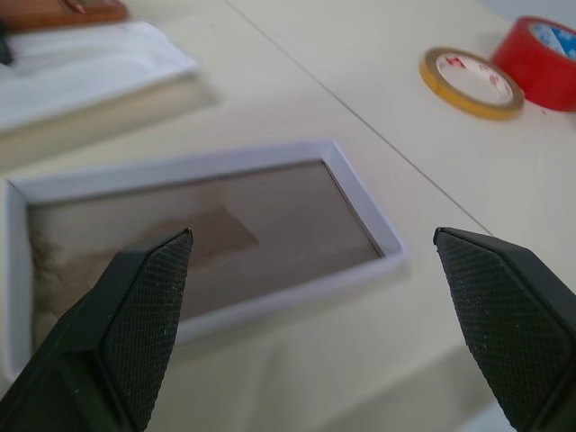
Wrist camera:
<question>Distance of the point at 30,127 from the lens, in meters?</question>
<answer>0.226</answer>
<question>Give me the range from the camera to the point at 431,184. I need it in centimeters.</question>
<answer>27.9</answer>
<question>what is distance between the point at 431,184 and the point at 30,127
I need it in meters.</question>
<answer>0.287</answer>
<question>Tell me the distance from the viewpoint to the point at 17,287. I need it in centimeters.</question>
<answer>16.2</answer>
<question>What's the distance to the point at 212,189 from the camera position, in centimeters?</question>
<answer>22.7</answer>
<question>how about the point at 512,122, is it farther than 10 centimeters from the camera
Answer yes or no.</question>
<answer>Yes.</answer>
